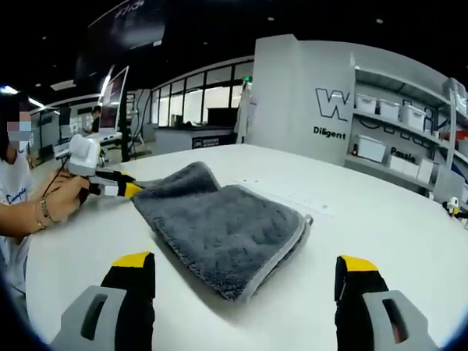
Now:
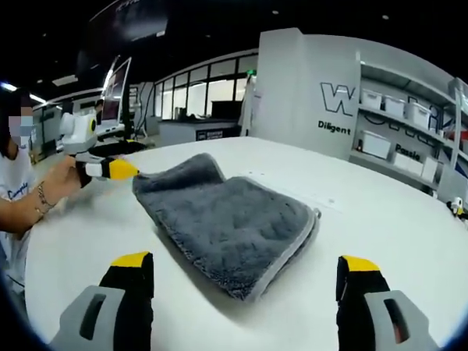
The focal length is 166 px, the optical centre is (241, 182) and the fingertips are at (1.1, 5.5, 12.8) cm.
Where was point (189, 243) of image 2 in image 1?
[184, 249]
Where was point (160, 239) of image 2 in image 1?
[157, 244]
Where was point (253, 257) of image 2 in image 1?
[245, 260]
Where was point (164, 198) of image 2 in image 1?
[161, 206]
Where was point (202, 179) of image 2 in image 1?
[197, 188]
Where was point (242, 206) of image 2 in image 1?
[235, 213]
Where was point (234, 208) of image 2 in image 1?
[227, 215]
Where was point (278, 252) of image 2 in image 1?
[267, 256]
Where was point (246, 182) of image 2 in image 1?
[240, 190]
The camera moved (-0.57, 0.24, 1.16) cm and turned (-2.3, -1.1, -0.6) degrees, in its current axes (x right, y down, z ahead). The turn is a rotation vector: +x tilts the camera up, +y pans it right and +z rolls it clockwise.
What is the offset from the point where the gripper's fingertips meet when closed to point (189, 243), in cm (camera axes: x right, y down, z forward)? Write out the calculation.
Match in image 1: (184, 249)
Lens distortion: small
Corrected for the turn = (184, 249) rotated by (2.3, 1.1, 0.6) degrees = (188, 240)
Disparity in y = 240 - 243 = -3 px, too small to triangulate
Depth by eye ≈ 16.2 cm
Right of the camera ≈ -5.6 cm
Down from the camera ≈ 6.6 cm
From the fingertips = (right, down, depth) - fingertips = (-5.6, 6.6, 16.2) - (1.1, 5.5, 12.8) = (-6.7, 1.1, 3.4) cm
Would the fingertips close on that exact spot? no
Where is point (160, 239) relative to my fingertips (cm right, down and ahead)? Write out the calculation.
Match in image 1: (157, 244)
Lens distortion: too large to triangulate
Depth by eye ≈ 19.9 cm
Right of the camera ≈ -11.2 cm
Down from the camera ≈ 7.8 cm
From the fingertips = (right, down, depth) - fingertips = (-11.2, 7.8, 19.9) - (1.1, 5.5, 12.8) = (-12.3, 2.3, 7.1) cm
Would the fingertips close on that exact spot? no
